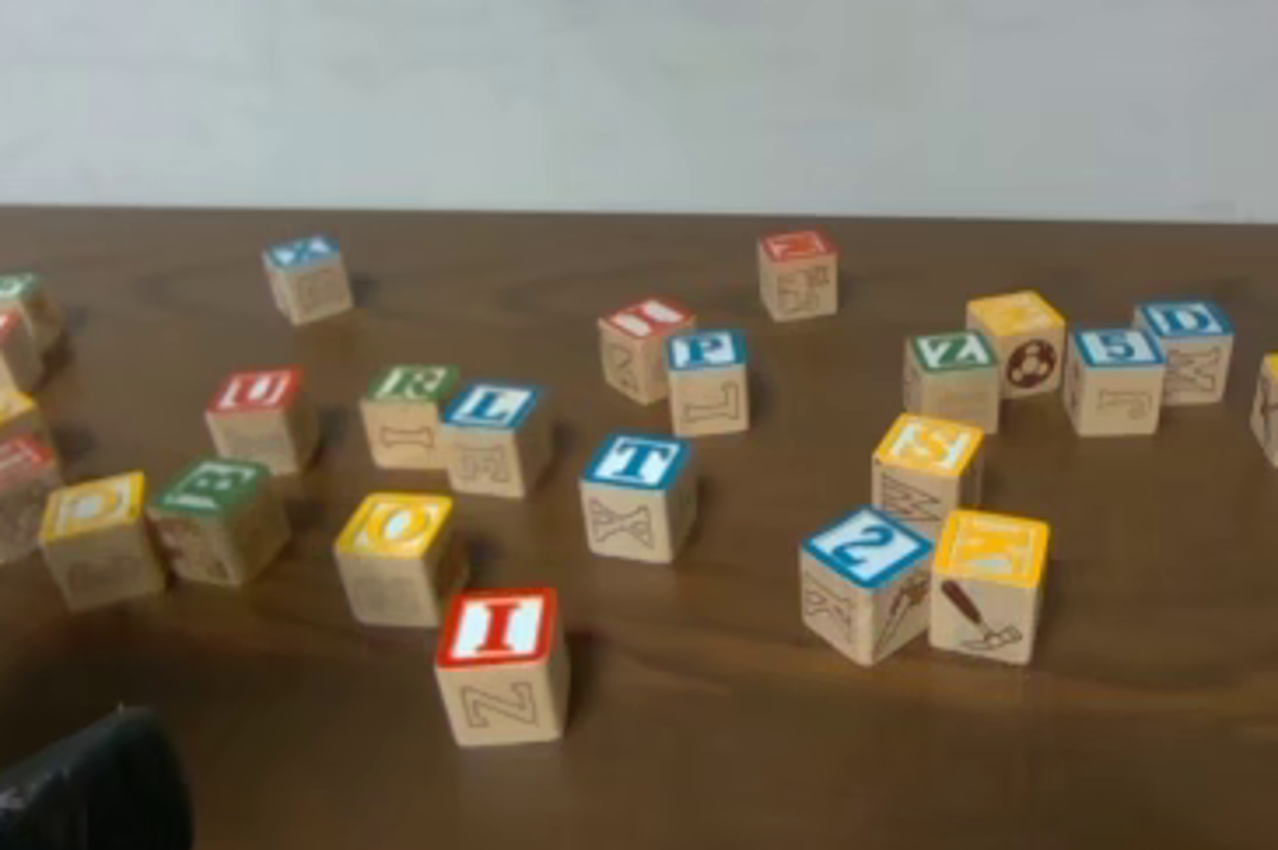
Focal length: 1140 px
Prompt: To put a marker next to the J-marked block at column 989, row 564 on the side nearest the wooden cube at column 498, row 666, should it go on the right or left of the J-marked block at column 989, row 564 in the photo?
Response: Left.

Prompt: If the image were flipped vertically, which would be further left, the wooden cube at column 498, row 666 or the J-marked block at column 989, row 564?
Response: The wooden cube.

